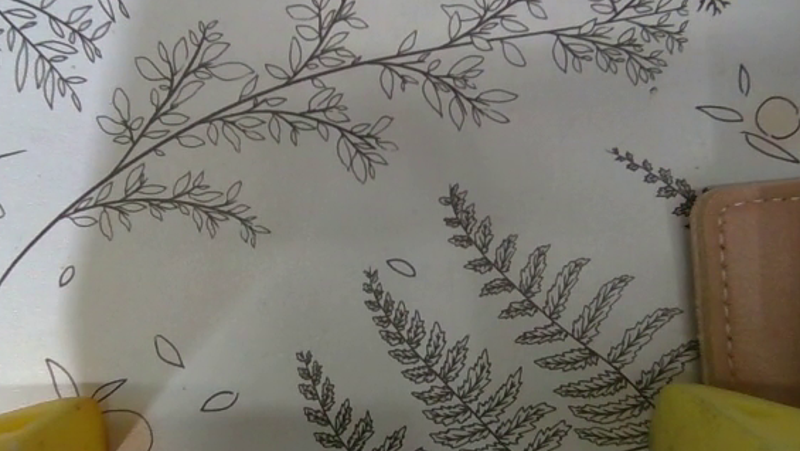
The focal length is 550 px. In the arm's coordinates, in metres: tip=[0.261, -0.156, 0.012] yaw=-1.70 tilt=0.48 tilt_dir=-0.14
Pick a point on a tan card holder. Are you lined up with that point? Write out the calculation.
Tan card holder: at (752, 229)
Spot straight below the gripper: (379, 415)
Error right in the image ≈ 0.061 m
Error up in the image ≈ 0.031 m
Image right, in the arm's axes = (cos(yaw), sin(yaw)) = (cos(-1.70), sin(-1.70)) = (-0.129, -0.992)
Image up, in the arm's axes = (-sin(yaw), cos(yaw)) = (0.992, -0.129)
Move = error right × image right + error up × image up = 0.061 × (-0.129, -0.992) + 0.031 × (0.992, -0.129) = (0.023, -0.065) m
New position = tip + move = (0.261, -0.156) + (0.023, -0.065) = (0.284, -0.221) m
Length of the move = √(0.023² + (-0.065)²) = 0.069 m
Lined up (within 0.02 m)? 0.069 ≥ 0.02, so no
